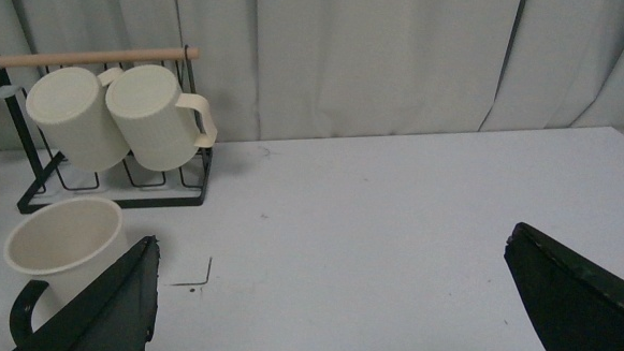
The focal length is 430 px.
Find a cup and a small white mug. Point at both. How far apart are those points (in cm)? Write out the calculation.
Cup: at (147, 104), depth ≈ 42.3 cm
Small white mug: at (63, 245), depth ≈ 40.4 cm
Offset in the image plane ≈ 15.4 cm
Depth offset = 42.3 − 40.4 = 1.9 cm
Straight-line distance = √(offset in the image plane² + depth offset²) = √(15.4² + 1.9²) = 15.5 cm
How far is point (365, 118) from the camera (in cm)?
63.2
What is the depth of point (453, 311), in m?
0.383
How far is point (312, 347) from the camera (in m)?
0.357
